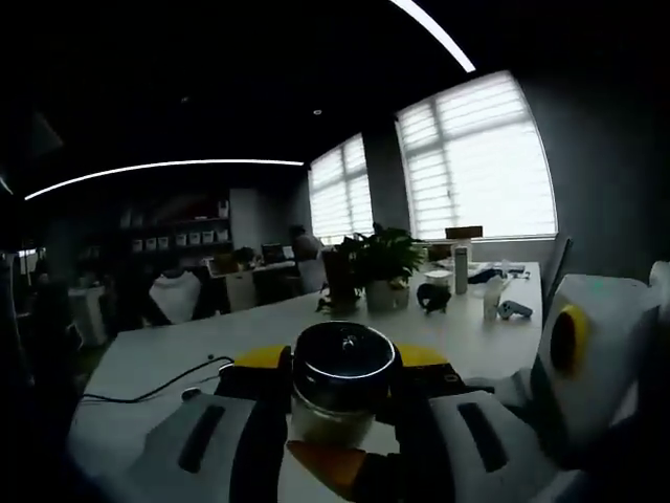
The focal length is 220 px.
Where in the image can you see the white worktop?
(157, 362)

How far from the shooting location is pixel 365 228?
10.777 ft

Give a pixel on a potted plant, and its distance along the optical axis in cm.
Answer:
(382, 267), 88.9 cm

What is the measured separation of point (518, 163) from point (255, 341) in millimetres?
2410

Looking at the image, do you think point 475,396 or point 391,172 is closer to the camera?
point 475,396

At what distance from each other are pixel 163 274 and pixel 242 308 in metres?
1.822

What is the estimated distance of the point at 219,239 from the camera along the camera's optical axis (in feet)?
14.165

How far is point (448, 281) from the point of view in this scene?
98.9cm

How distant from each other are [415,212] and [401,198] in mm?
243

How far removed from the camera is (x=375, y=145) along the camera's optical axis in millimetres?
2837

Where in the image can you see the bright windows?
[476, 162]

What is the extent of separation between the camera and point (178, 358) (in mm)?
491

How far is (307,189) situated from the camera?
4442 mm

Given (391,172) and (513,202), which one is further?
(391,172)

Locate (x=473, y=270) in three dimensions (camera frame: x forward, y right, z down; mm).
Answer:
(1247, 857, 141)

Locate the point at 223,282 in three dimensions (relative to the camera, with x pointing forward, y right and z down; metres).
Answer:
(2.480, -1.496, 0.419)

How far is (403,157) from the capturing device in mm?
2522

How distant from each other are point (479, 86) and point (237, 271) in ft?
12.167

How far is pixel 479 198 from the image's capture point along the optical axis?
6.217ft

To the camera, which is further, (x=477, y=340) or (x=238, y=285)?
(x=238, y=285)
